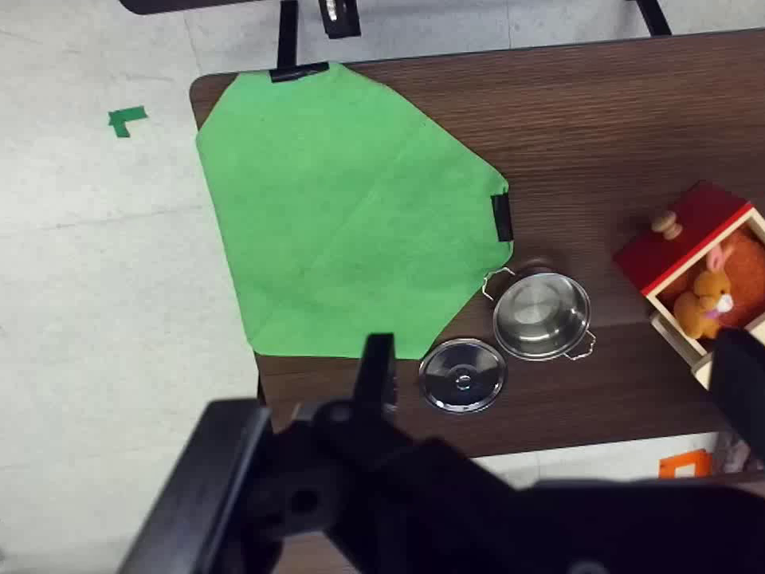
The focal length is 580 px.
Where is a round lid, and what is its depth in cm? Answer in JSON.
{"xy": [462, 369], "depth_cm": 61.4}
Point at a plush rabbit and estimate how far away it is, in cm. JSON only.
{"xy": [703, 304], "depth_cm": 48.1}
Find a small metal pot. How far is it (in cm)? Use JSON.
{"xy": [540, 309], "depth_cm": 58.9}
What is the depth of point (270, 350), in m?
0.586
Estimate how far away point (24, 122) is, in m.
1.116
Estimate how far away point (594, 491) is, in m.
0.095
